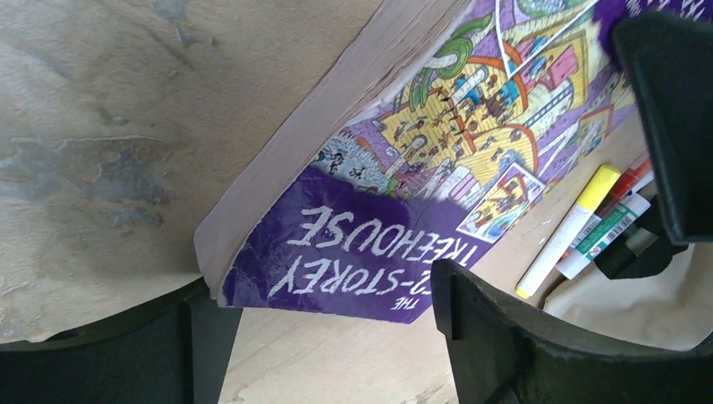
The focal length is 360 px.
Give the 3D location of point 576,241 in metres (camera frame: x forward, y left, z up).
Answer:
(0.278, -0.166, -0.028)

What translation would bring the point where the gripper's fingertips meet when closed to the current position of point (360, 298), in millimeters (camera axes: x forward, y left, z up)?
(12, -7, -16)

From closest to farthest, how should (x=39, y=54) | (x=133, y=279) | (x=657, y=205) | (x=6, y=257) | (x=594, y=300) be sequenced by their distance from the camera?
(x=39, y=54), (x=6, y=257), (x=133, y=279), (x=657, y=205), (x=594, y=300)

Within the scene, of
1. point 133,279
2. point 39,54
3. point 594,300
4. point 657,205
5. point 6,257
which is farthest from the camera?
point 594,300

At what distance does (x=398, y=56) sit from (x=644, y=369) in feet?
0.27

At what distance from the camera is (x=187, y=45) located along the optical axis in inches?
3.70

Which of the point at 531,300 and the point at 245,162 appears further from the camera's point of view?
the point at 531,300

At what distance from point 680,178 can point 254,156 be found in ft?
0.49

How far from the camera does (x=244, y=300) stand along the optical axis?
120mm

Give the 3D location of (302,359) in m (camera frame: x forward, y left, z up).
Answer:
(0.220, 0.036, -0.094)

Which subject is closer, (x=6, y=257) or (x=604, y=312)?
(x=6, y=257)

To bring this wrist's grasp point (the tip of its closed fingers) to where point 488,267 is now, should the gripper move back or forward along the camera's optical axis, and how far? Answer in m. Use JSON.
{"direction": "forward", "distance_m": 0.107}

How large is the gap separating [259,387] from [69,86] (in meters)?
0.19

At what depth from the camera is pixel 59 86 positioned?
0.287 feet

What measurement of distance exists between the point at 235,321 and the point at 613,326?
13.21 inches

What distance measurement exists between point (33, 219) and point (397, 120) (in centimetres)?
11.0

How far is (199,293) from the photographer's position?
0.336ft

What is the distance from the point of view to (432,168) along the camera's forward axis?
0.13m

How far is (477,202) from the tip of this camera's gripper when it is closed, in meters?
0.07

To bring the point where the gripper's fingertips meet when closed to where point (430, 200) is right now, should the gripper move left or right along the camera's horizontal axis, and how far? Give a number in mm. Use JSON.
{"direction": "right", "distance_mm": 34}

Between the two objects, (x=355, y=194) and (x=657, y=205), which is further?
(x=657, y=205)

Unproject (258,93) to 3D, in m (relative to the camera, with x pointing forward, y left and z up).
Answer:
(0.110, 0.032, 0.034)

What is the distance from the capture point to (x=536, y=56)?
11.9 cm

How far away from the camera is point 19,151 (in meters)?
0.09

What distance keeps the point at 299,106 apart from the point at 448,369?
32.7 cm

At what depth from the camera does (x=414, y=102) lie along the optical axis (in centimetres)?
10.6

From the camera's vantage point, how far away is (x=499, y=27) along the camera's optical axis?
10.2 centimetres
